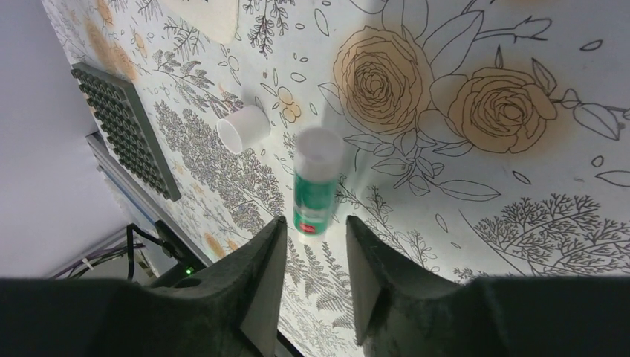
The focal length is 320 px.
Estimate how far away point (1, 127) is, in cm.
44.1
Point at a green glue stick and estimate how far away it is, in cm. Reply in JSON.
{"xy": [318, 159], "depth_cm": 12.4}
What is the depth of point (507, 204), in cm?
10.6
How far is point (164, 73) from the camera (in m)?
0.222
